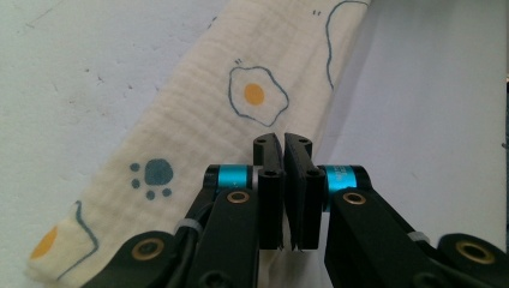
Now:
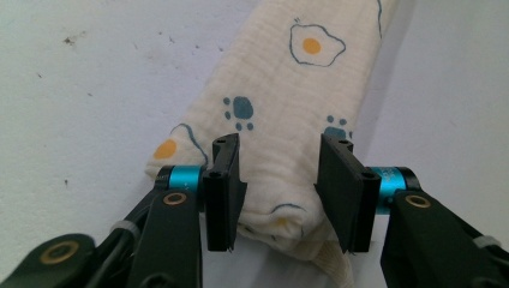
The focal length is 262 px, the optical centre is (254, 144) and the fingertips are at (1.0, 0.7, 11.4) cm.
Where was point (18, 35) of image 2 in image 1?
out of view
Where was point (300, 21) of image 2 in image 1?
[242, 62]
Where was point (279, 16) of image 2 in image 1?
[216, 58]
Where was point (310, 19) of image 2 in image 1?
[254, 60]
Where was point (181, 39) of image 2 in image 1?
[112, 77]
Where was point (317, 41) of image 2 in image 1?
[261, 88]
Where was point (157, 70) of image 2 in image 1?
[79, 118]
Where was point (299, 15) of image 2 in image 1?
[241, 55]
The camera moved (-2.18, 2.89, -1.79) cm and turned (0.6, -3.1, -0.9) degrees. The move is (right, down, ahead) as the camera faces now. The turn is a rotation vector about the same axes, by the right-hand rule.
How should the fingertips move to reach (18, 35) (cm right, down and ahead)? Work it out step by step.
Match in image 1: out of view, so can't triangulate
Depth ≈ 15.3 cm
Right of the camera = (x - centre x) × depth / focal length = (18 - 254) × 15.3 / 262 = -13.8 cm
Down from the camera = (y - centre y) × depth / focal length = (35 - 144) × 15.3 / 262 = -6.4 cm
From the fingertips = (right, down, depth) - fingertips = (-13.8, -6.4, 15.3) - (1.0, 0.7, 11.4) = (-14.8, -7.1, 3.9) cm
If I closed now, would that point be between the fingertips? no
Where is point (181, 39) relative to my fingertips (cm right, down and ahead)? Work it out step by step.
Match in image 1: (112, 77)
Lens distortion: small
Without the rotation = (112, 77) rotated by (-0.6, 3.1, 0.9) degrees = (131, 80)
Parallax in x = 131 - 181 = -50 px
Pixels from centre = 131 - 254 = -123 px
Depth = (focal length × move right - pixels from centre × move ahead) / parallax = (262 × (-2.18) - (-123) × (-1.79)) / (-50) = (-571.16 - 220.17) / (-50) = -791.33 / (-50) = 15.8 cm
Right of the camera = (x - centre x) × depth / focal length = (181 - 254) × 15.8 / 262 = -4.4 cm
Down from the camera = (y - centre y) × depth / focal length = (39 - 144) × 15.8 / 262 = -6.3 cm
From the fingertips = (right, down, depth) - fingertips = (-4.4, -6.3, 15.8) - (1.0, 0.7, 11.4) = (-5.4, -7.0, 4.4) cm
If I closed now, would that point be between the fingertips? no
